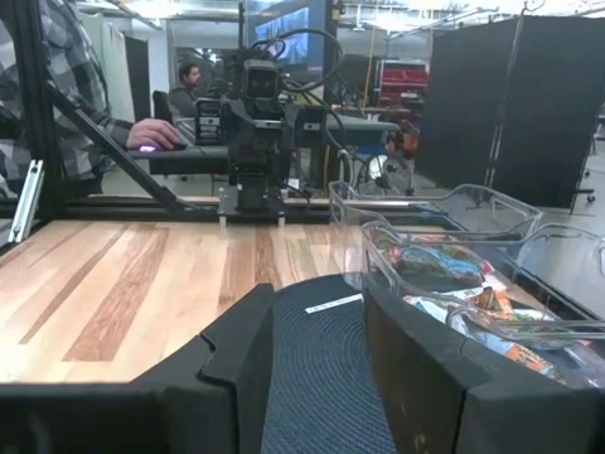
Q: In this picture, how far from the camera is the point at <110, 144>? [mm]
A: 692
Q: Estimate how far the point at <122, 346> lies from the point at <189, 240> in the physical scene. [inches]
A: 11.6
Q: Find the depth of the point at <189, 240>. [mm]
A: 667
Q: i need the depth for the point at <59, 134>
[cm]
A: 71.2
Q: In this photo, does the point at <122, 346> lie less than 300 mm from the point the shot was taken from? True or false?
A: False.
